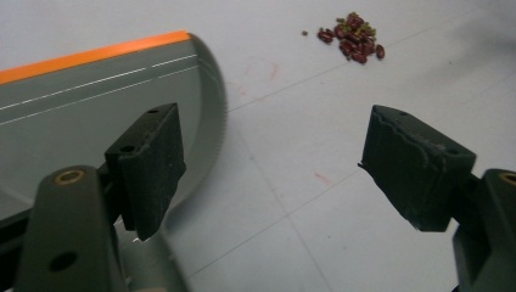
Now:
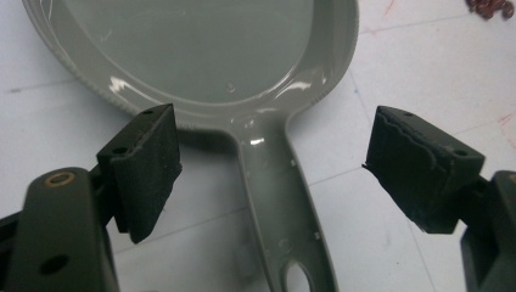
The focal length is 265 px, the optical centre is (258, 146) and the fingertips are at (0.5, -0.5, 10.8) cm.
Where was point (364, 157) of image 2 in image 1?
[267, 219]
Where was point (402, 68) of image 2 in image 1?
[292, 126]
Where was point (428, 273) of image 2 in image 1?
out of view
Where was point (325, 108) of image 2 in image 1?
[222, 182]
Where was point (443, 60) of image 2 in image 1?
[330, 108]
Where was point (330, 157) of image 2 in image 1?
[234, 227]
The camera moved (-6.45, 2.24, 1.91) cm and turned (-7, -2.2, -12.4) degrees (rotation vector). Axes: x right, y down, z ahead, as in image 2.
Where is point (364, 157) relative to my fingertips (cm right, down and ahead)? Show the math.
Match in image 1: (267, 219)
Lens distortion: small
Corrected for the turn = (267, 219) rotated by (7, 2.2, 12.4) degrees = (265, 187)
Parallax in x = 265 - 364 = -99 px
Pixels from centre = 265 - 258 = 7 px
Depth = (focal length × move right - pixels from centre × move ahead) / parallax = (265 × (-6.45) - 7 × 1.91) / (-99) = (-1709.25 - 13.37) / (-99) = -1722.62 / (-99) = 17.4 cm
Right of the camera = (x - centre x) × depth / focal length = (364 - 258) × 17.4 / 265 = 7.0 cm
Down from the camera = (y - centre y) × depth / focal length = (157 - 146) × 17.4 / 265 = 0.7 cm
Offset = (right, down, depth) - fingertips = (7.0, 0.7, 17.4) - (0.5, -0.5, 10.8) = (6.5, 1.2, 6.6) cm
Is that point where the fingertips would close? no
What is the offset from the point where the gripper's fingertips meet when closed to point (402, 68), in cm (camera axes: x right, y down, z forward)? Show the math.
Match in image 1: (292, 126)
Lens distortion: small
Corrected for the turn = (292, 126) rotated by (7, 2.2, 12.4) degrees = (310, 102)
Parallax in x = 310 - 402 = -92 px
Pixels from centre = 310 - 258 = 52 px
Depth = (focal length × move right - pixels from centre × move ahead) / parallax = (265 × (-6.45) - 52 × 1.91) / (-92) = (-1709.25 - 99.32) / (-92) = -1808.57 / (-92) = 19.7 cm
Right of the camera = (x - centre x) × depth / focal length = (402 - 258) × 19.7 / 265 = 10.7 cm
Down from the camera = (y - centre y) × depth / focal length = (68 - 146) × 19.7 / 265 = -5.8 cm
Offset = (right, down, depth) - fingertips = (10.7, -5.8, 19.7) - (0.5, -0.5, 10.8) = (10.2, -5.3, 8.9) cm
Is that point where the fingertips would close? no
